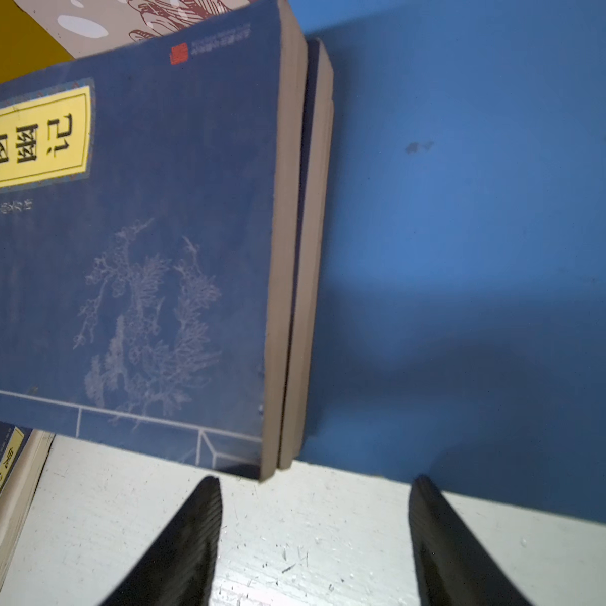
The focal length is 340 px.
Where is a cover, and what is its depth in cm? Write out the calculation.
Pixel: (92, 320)
Edges: (76, 436), (93, 55)
Size in pixels = sqrt((93 - 76)**2 + (436 - 55)**2) = 381 px
True size ~ 12.8 cm
Distance = focal length * true size / size in pixels = 340 * 12.8 / 381 = 11.4 cm
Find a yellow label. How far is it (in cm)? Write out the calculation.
Pixel: (21, 144)
Edges: (11, 105), (27, 183)
Size in pixels = sqrt((27 - 11)**2 + (183 - 105)**2) = 80 px
True size ~ 3.2 cm
Distance = focal length * true size / size in pixels = 340 * 3.2 / 80 = 13.6 cm
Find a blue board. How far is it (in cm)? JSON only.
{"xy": [557, 339], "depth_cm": 9.5}
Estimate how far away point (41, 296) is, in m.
0.128
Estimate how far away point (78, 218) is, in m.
0.125
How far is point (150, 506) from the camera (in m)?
0.286
